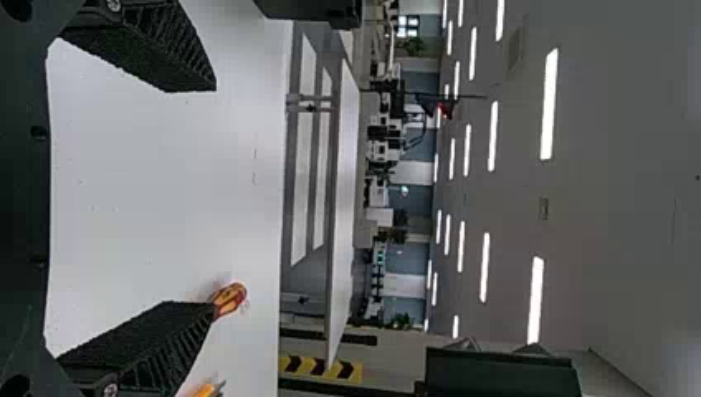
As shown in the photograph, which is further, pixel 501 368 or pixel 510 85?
pixel 510 85

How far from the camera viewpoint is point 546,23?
458.0 cm

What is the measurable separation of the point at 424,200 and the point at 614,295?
9.278 m

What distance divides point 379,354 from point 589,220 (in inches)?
88.41

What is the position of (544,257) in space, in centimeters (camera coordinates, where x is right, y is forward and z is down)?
(224.4, 412.2, 69.8)

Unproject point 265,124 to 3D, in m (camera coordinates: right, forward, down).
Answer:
(-0.139, 0.586, -0.118)

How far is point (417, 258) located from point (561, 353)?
9432 millimetres

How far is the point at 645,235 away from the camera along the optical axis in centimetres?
249.8

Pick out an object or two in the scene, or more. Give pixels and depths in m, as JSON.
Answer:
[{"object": "screwdriver handle", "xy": [228, 298], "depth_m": 0.429}]

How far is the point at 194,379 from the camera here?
40.9 cm

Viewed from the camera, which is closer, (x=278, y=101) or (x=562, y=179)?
(x=278, y=101)

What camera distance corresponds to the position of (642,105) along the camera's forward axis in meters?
2.630

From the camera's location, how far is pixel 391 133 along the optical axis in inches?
395.88

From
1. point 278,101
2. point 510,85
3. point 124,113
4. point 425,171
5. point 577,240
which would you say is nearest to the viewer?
point 124,113

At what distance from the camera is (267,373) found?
661 millimetres

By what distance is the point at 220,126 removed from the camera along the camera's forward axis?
441 millimetres

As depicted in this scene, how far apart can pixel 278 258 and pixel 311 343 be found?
2.230 m

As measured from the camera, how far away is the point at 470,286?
771.8cm
